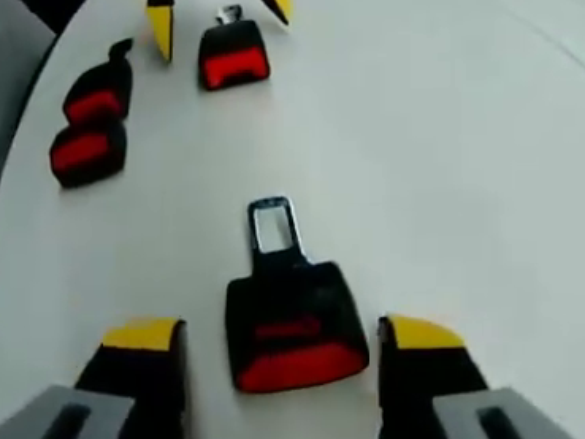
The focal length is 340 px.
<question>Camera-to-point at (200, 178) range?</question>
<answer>18.7 cm.</answer>
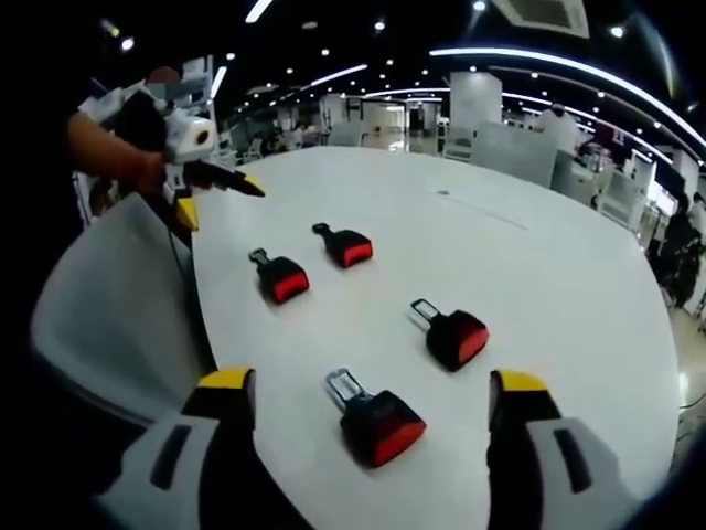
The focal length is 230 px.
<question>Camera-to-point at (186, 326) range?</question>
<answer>24.8 cm.</answer>
